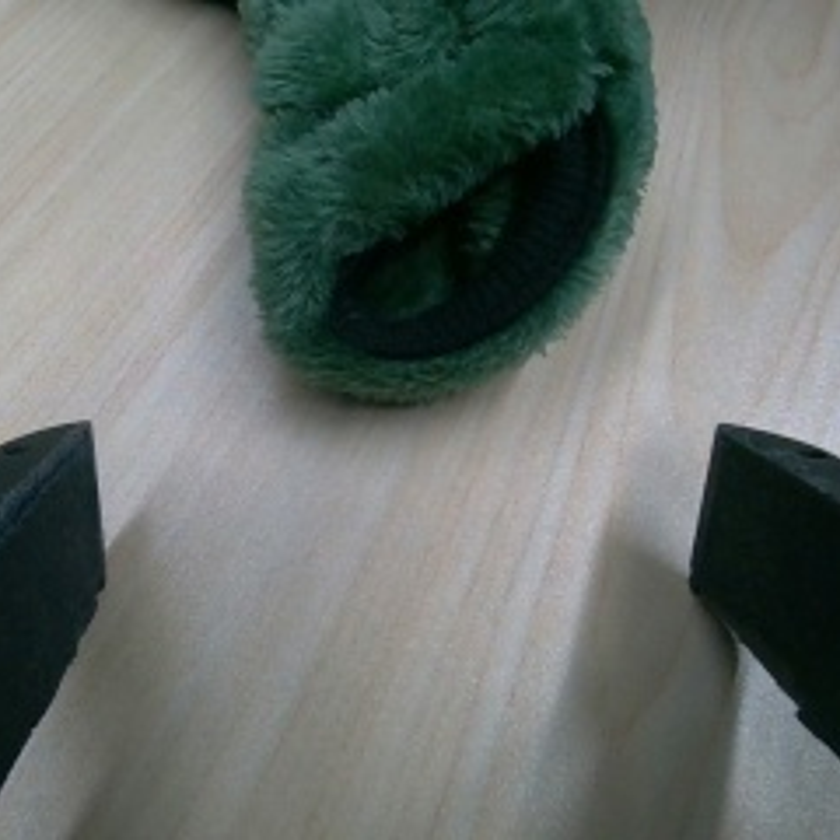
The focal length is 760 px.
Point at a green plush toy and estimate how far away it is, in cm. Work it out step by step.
Position in the image: (453, 162)
Endpoints: (246, 201), (638, 201)
Size in the image = 638 - 246 = 392 px
Physical size ≈ 5.2 cm
Depth = focal length × physical size / size in the image = 760 × 5.2 / 392 = 10.1 cm
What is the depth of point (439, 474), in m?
0.111
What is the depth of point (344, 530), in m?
0.107
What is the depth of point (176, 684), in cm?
9.8
